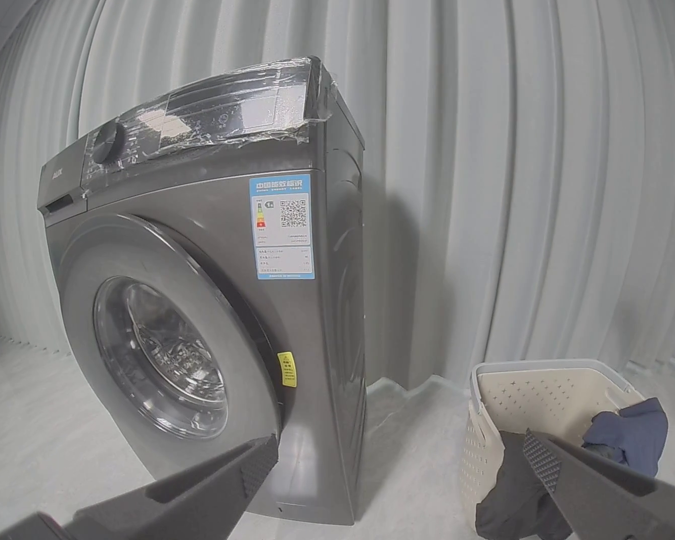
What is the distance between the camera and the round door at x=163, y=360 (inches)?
19.8in.
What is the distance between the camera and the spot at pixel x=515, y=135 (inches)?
26.4in.
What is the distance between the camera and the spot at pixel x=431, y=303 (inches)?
32.7in.
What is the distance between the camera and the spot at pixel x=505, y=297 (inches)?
31.5in.
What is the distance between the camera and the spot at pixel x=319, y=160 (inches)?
10.6in.
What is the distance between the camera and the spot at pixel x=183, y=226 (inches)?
12.1in.
